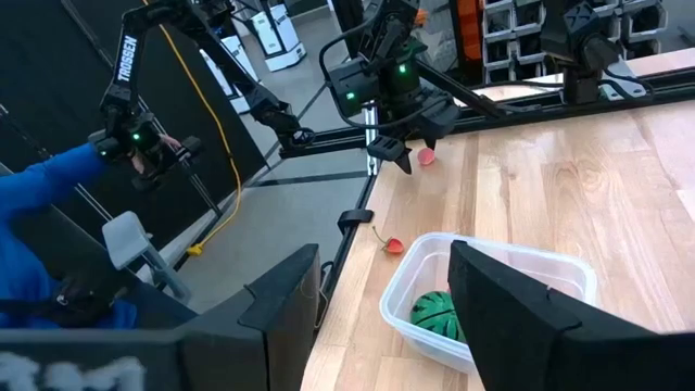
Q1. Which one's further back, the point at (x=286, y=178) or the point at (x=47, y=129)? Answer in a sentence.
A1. Out of the point at (x=286, y=178) and the point at (x=47, y=129), the one further from the camera is the point at (x=286, y=178).

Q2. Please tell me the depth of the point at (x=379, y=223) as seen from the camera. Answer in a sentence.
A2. From the look of it, the point at (x=379, y=223) is 0.56 m from the camera.

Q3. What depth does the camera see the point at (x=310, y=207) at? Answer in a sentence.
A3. The point at (x=310, y=207) has a depth from the camera of 2.11 m.

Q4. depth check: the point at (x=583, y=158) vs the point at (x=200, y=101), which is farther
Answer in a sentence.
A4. Of the point at (x=583, y=158) and the point at (x=200, y=101), the more remote from the camera is the point at (x=200, y=101).

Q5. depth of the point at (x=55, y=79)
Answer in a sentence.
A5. The camera is separated from the point at (x=55, y=79) by 1.71 m.

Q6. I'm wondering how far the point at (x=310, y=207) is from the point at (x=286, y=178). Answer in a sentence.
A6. The 3D distance between the point at (x=286, y=178) and the point at (x=310, y=207) comes to 0.49 m.

